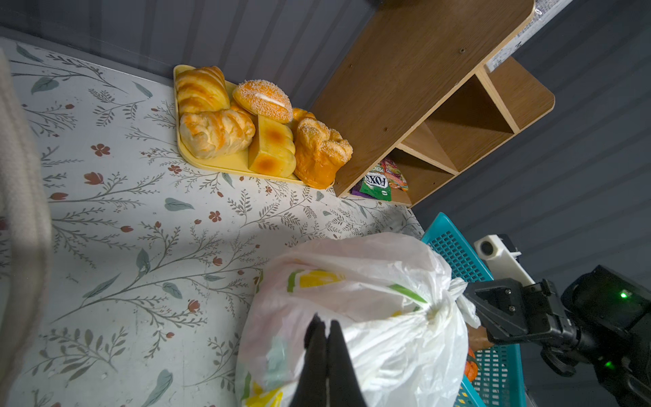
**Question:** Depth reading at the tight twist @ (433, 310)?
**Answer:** 7.6 in

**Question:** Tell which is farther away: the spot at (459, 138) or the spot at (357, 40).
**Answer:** The spot at (459, 138)

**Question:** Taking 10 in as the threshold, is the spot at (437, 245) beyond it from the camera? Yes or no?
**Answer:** Yes

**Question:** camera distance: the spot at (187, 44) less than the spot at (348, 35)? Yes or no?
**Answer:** Yes

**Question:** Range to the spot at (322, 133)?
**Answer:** 18.3 in

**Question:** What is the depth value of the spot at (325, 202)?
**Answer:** 18.8 in

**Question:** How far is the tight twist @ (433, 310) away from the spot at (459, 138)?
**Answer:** 22.3 in

